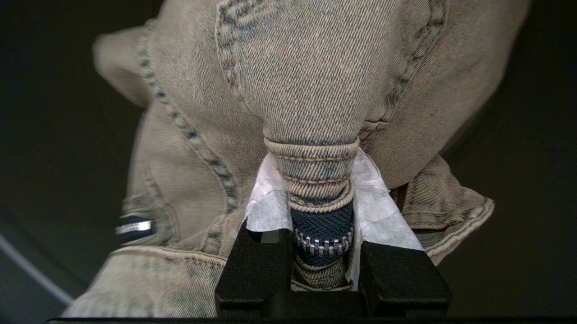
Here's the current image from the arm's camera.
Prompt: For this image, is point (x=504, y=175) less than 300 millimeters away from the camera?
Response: No

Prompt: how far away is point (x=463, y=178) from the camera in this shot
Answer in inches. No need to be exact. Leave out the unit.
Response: 22

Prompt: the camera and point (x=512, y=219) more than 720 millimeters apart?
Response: No

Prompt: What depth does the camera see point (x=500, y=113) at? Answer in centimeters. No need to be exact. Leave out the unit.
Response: 51

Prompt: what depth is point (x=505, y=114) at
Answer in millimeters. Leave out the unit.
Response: 505

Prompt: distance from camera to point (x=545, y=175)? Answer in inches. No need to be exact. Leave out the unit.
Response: 19

